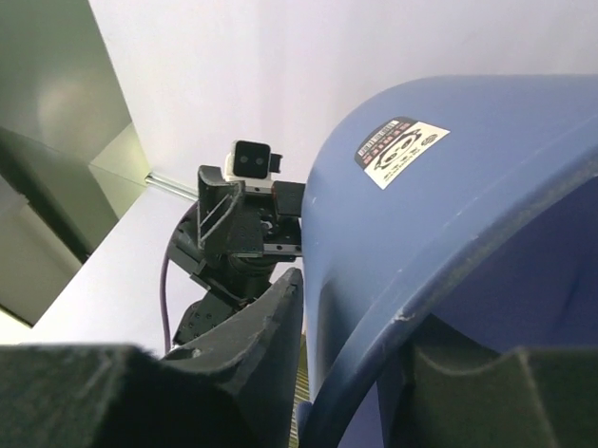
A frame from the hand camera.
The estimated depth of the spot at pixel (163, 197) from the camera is 1.292 m.
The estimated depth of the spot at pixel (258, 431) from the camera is 0.068 m.
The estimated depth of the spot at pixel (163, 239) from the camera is 1.223 m.
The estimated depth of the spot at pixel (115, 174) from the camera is 1.644 m.
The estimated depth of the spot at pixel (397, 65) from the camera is 0.645 m.
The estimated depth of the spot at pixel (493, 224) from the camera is 0.070 m.
